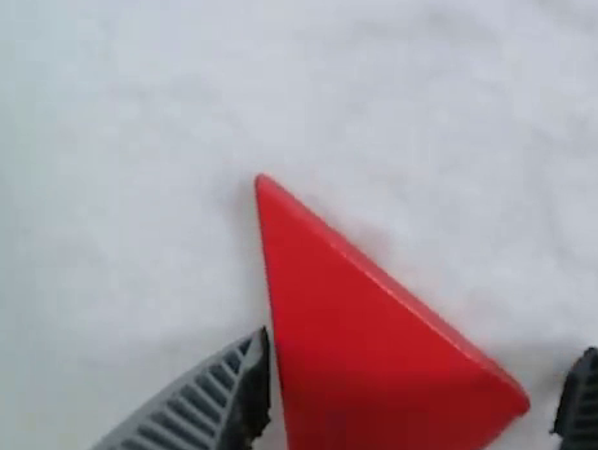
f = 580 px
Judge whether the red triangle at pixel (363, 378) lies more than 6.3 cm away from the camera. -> Yes.
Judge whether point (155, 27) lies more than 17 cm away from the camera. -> No.
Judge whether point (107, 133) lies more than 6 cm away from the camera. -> Yes.
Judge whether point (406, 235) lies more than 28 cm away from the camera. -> No.
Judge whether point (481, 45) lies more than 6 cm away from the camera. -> Yes.
